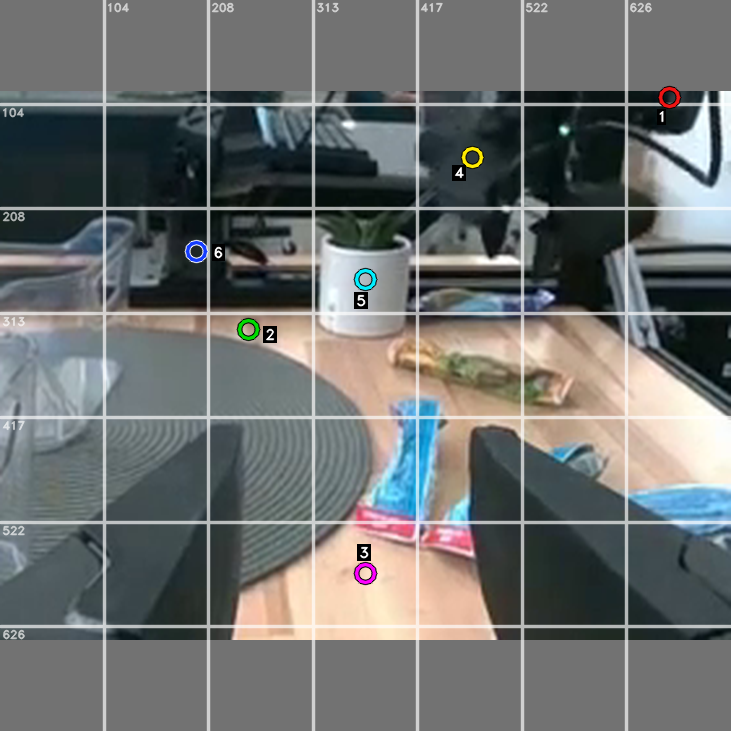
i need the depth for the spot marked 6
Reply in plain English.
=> Somewhere near 65.4 centimeters.
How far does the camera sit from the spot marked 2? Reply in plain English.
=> It's roughly 56.5 centimeters from the lens.
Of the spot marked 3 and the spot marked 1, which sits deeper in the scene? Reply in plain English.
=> The spot marked 1 is deeper.
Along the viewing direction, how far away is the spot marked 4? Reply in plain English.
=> I'd say 57.0 centimeters.
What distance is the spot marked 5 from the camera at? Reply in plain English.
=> Roughly 56.6 centimeters from the viewpoint.
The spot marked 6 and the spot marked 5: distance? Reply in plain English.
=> It's about 16.3 centimeters.
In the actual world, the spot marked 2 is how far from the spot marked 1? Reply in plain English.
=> It's about 31.0 centimeters.
